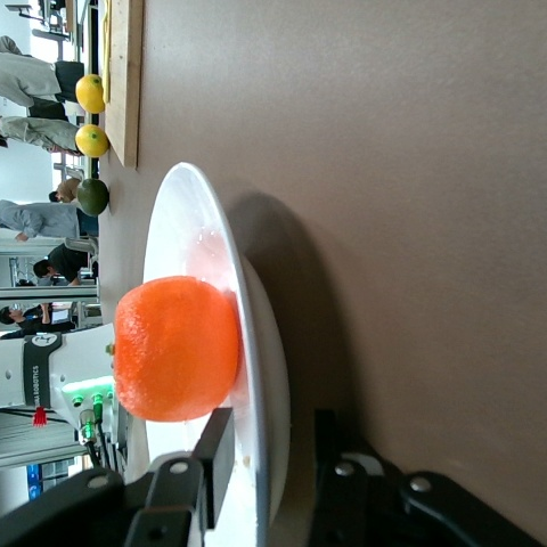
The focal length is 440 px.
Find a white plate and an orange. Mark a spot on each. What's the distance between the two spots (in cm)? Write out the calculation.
White plate: pixel (190, 242), depth ≈ 24.9 cm
Orange: pixel (176, 324), depth ≈ 19.3 cm
Offset across the image ≈ 4.1 cm
Depth offset = 24.9 − 19.3 = 5.6 cm
Straight-line distance = √(offset across the image² + depth offset²) = √(4.1² + 5.6²) = 6.9 cm
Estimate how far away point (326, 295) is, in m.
0.16
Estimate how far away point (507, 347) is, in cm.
9.3
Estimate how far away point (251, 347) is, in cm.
13.0
